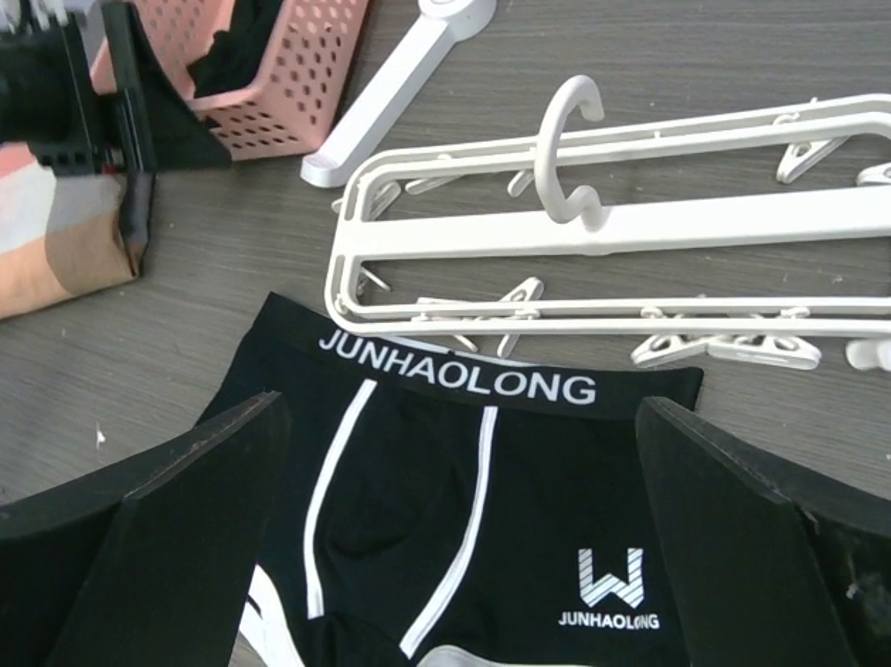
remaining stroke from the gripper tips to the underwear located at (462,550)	1.8 in
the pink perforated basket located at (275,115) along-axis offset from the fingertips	12.2 in
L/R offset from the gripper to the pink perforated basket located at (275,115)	5.2 in to the left
